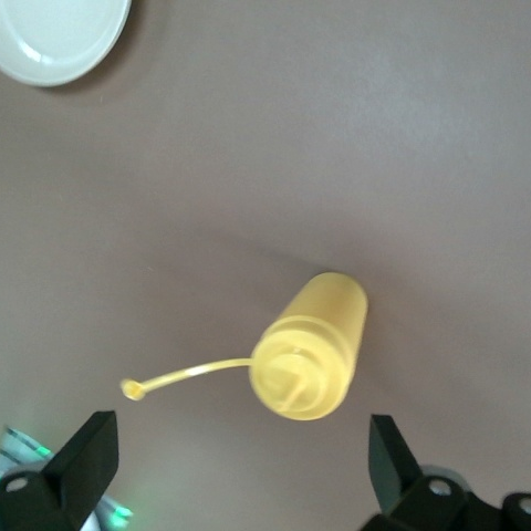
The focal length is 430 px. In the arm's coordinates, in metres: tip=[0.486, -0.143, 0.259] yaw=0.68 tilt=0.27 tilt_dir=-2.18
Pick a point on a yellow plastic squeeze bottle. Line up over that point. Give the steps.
Yellow plastic squeeze bottle: pixel (301, 364)
Spot straight below the gripper: (297, 337)
Gap right in the picture ≈ 0.003 m
Gap up in the picture ≈ -0.015 m
Picture right, in the arm's axes = (cos(yaw), sin(yaw)) = (cos(0.68), sin(0.68)) = (0.778, 0.629)
Picture up, in the arm's axes = (-sin(yaw), cos(yaw)) = (-0.629, 0.778)
Move = gap right × picture right + gap up × picture up = 0.003 × (0.778, 0.629) + (-0.015) × (-0.629, 0.778) = (0.012, -0.010) m
New position = tip + move = (0.486, -0.143) + (0.012, -0.010) = (0.498, -0.153) m
Length of the move = √(0.012² + (-0.010)²) = 0.016 m
Already lined up (within 0.02 m)? 0.016 < 0.02, so yes
